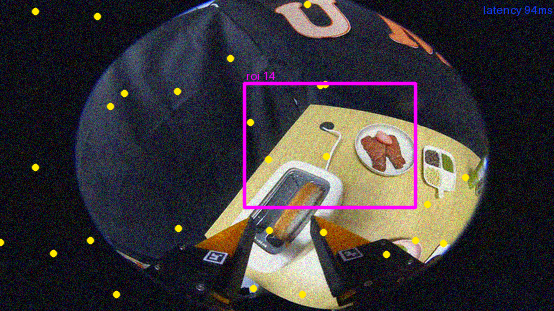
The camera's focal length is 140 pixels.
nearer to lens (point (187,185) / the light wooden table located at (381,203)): the light wooden table located at (381,203)
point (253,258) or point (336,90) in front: point (253,258)
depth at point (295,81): 0.74 m
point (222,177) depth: 0.76 m
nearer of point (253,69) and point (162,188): point (162,188)
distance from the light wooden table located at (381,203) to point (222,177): 0.76 m
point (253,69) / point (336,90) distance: 0.48 m
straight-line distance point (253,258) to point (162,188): 0.64 m
